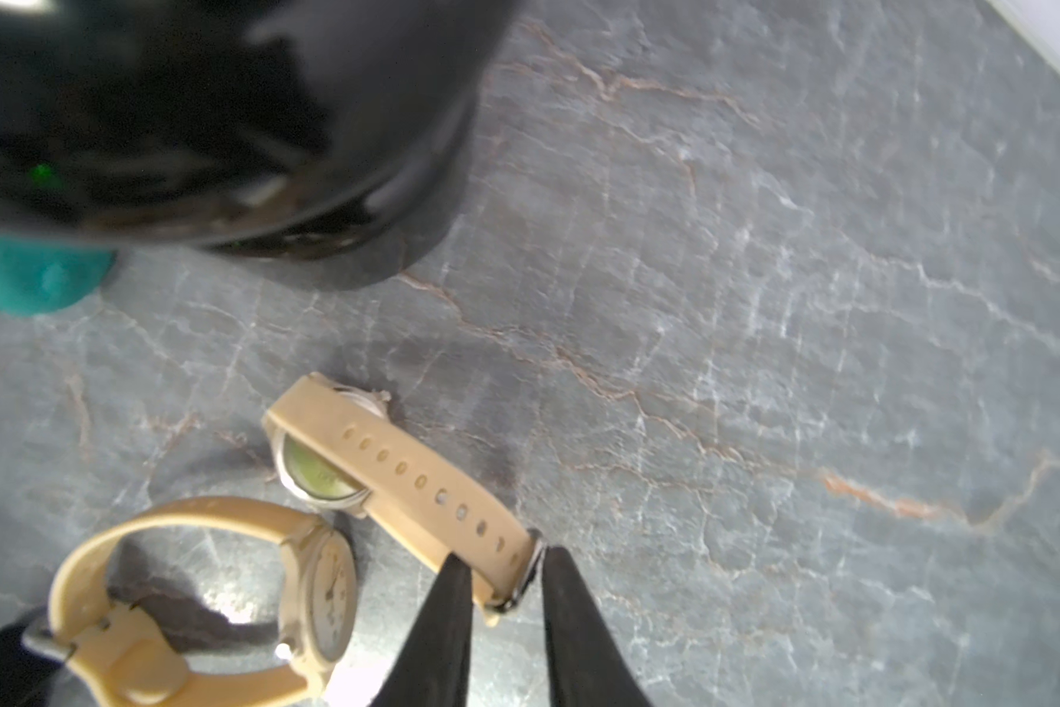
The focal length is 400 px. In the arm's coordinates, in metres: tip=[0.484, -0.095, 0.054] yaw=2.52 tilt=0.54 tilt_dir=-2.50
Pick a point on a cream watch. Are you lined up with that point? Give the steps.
Cream watch: pixel (102, 634)
Where the gripper would land: (499, 572)
Offset right in the image: about -0.103 m
Offset up in the image: about -0.021 m
Image right, in the arm's axes = (cos(yaw), sin(yaw)) = (cos(2.52), sin(2.52)) = (-0.813, 0.582)
Image up, in the arm's axes = (-sin(yaw), cos(yaw)) = (-0.582, -0.813)
Move = offset right * image right + offset up * image up = -0.103 * (-0.813, 0.582) + (-0.021) * (-0.582, -0.813) = (0.096, -0.043) m
Target = tip + move = (0.484, -0.095) + (0.096, -0.043) = (0.580, -0.138) m
Length of the move = sqrt(0.096^2 + (-0.043)^2) = 0.105 m
Lined up (within 0.02 m)? 0.105 >= 0.02, so no
